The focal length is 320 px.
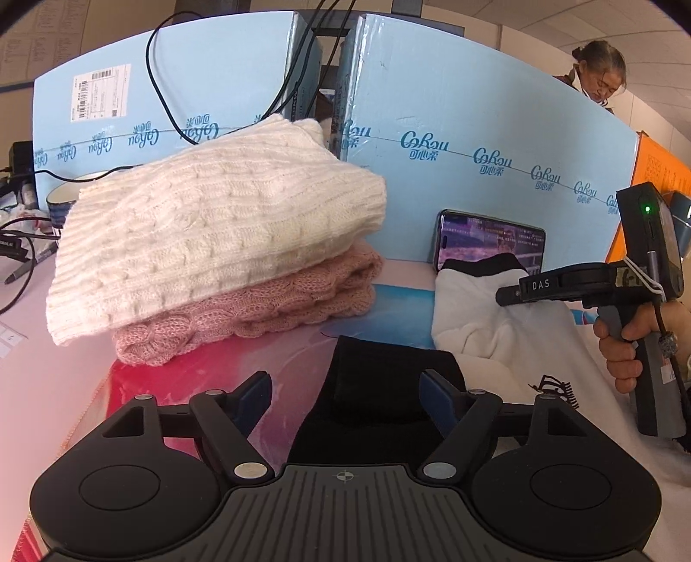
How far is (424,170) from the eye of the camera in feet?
1.08

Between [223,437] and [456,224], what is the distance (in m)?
0.35

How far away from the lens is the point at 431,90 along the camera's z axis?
0.929ft

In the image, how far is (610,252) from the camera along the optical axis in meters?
0.43

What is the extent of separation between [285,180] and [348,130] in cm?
13.8

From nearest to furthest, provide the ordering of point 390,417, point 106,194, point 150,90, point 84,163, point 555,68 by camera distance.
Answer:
point 390,417 < point 106,194 < point 150,90 < point 84,163 < point 555,68

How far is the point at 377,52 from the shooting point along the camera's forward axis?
0.26 metres

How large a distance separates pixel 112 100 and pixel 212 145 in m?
0.26

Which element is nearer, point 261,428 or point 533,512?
point 533,512

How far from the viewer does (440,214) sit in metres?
0.35

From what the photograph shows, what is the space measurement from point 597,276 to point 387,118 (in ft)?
0.82

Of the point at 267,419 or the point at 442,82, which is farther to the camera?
the point at 442,82

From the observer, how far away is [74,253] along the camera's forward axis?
0.16m

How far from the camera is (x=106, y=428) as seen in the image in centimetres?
6.7

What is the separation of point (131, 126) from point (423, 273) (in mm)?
421

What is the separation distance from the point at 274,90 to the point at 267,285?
0.23 m

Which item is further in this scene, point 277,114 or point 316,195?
point 277,114

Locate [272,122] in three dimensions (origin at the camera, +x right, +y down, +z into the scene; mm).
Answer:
(-68, -161, 258)

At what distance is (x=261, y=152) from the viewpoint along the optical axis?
8.79 inches

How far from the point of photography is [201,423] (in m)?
0.08

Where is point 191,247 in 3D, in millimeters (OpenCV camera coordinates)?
(-89, -29, 167)

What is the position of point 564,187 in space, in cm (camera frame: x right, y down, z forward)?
(30.2, -15.3, 35.4)

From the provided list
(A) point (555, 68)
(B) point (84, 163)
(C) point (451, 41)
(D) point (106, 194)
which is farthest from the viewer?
(A) point (555, 68)
